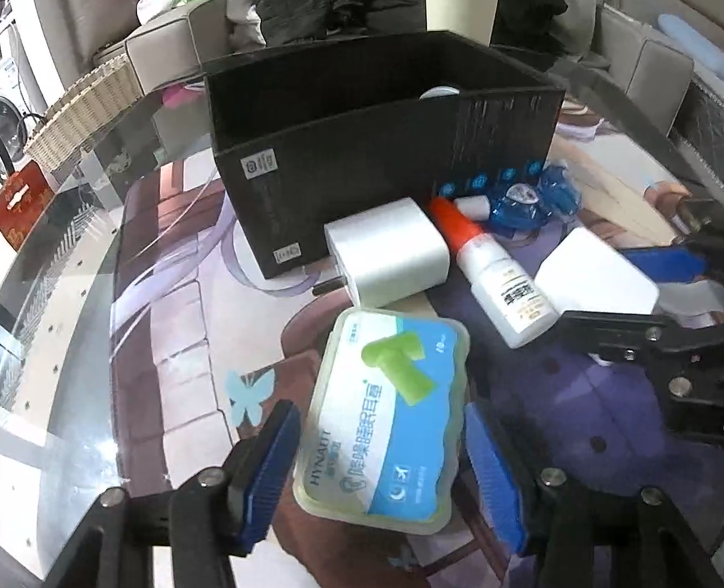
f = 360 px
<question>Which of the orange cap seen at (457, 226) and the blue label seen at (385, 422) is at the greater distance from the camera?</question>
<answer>Of the pair the orange cap seen at (457, 226) and the blue label seen at (385, 422), the one farther out is the orange cap.</answer>
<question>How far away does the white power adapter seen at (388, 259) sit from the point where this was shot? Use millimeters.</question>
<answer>From the lens, the white power adapter seen at (388, 259) is about 143 millimeters away.</answer>
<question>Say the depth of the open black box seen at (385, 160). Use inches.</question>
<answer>The open black box seen at (385, 160) has a depth from the camera of 5.8 inches.</answer>
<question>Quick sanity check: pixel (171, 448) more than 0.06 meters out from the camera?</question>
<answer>yes</answer>
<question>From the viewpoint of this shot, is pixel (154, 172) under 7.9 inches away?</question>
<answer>no</answer>
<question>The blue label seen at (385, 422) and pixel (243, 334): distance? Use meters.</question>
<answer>In the real scene, the blue label seen at (385, 422) and pixel (243, 334) are separated by 0.080 meters, point to point.</answer>
